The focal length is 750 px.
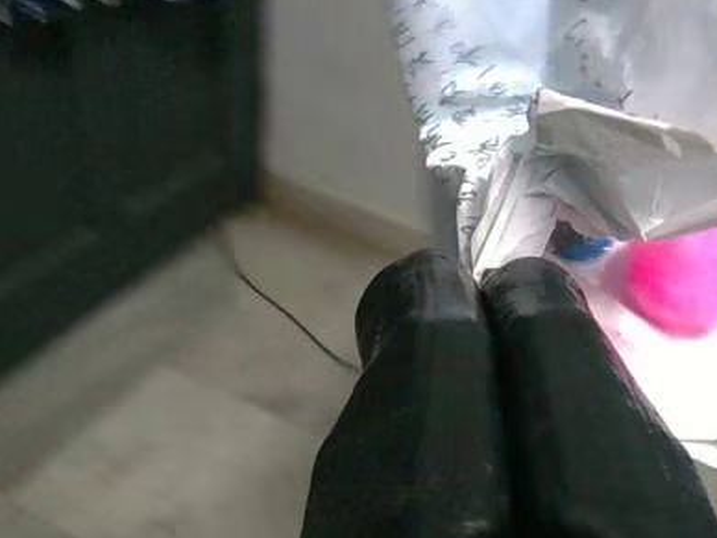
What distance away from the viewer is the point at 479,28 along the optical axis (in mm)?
127

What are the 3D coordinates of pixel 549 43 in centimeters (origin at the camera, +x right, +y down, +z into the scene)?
(3.2, -3.8, 12.3)

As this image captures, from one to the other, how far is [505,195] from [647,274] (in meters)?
0.03

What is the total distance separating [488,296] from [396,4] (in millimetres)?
65

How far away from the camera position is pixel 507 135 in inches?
4.75

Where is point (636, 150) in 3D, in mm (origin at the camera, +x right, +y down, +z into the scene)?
(40, -17, 105)

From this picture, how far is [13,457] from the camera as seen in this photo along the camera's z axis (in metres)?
0.99

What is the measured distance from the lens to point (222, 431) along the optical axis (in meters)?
1.03

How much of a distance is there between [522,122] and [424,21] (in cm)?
2.7

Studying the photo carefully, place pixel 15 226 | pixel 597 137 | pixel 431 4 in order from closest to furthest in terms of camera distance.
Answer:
pixel 597 137
pixel 431 4
pixel 15 226

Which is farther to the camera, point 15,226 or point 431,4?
point 15,226

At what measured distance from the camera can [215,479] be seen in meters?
0.97

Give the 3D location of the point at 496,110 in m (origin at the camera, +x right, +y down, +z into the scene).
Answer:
(0.023, -0.027, 0.124)

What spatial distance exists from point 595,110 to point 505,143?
0.02 m

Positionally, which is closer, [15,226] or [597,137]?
[597,137]

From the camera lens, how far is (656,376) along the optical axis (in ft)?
0.38

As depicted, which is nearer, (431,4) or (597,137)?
(597,137)

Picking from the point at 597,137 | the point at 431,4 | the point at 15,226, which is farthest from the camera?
the point at 15,226

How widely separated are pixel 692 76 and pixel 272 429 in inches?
38.73

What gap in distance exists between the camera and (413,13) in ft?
0.43

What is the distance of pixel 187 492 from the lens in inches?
37.65

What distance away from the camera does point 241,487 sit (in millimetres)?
967

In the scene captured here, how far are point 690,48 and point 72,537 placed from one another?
0.96 meters
